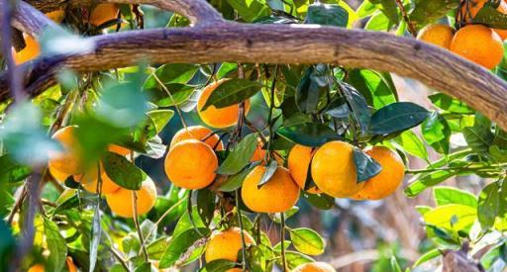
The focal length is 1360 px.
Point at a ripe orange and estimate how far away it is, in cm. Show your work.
Pixel: (269, 191)
Edge pixels: (242, 190), (298, 192)
Span in the image = sqrt((298 - 242)^2 + (192 - 190)^2) = 56 px
True span: about 7.1 cm
Distance from the camera = focal length * true span / span in the image = 1360 * 7.1 / 56 = 172.4 cm
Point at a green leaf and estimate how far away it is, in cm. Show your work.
Pixel: (308, 134)
Edge pixels: (276, 132), (341, 137)
Span in the image = sqrt((341 - 276)^2 + (137 - 132)^2) = 65 px
True span: about 8.0 cm
Distance from the camera = focal length * true span / span in the image = 1360 * 8.0 / 65 = 167.4 cm
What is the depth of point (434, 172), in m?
2.12
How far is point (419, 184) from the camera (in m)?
2.14
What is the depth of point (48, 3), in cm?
184.0
